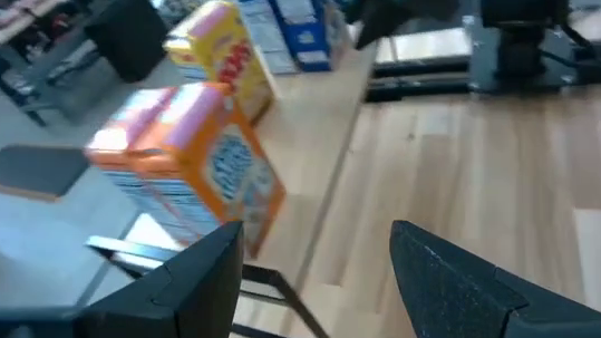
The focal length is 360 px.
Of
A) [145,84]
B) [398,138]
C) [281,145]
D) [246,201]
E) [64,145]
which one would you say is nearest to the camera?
[246,201]

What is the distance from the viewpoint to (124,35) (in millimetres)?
3005

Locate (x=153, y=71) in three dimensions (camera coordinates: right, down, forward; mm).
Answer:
(-1349, -887, 3262)

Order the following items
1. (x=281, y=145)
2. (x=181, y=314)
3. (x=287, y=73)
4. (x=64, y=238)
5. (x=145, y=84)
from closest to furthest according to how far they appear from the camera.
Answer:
(x=181, y=314), (x=281, y=145), (x=287, y=73), (x=64, y=238), (x=145, y=84)

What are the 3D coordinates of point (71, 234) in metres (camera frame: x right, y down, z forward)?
(-1.346, 0.387, 2.059)

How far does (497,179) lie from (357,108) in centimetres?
20.0

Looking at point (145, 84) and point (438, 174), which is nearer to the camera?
point (438, 174)

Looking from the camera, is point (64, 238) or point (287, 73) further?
point (64, 238)

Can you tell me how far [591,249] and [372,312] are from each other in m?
0.220

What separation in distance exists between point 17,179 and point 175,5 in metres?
2.358

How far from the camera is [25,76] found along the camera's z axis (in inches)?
107.59

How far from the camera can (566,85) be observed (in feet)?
1.559

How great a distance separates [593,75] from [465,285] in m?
0.561

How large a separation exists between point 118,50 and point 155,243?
3217 mm

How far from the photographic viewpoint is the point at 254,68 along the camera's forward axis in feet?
1.290

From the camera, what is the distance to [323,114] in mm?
389

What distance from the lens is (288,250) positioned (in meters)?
0.286

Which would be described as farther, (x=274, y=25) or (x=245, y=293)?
(x=274, y=25)

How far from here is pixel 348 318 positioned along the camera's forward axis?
1.256 feet

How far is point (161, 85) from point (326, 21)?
2.931 meters

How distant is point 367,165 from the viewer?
522 millimetres

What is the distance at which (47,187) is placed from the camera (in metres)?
2.509

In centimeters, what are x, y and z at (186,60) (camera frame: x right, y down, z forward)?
(-10.8, -10.2, 33.9)
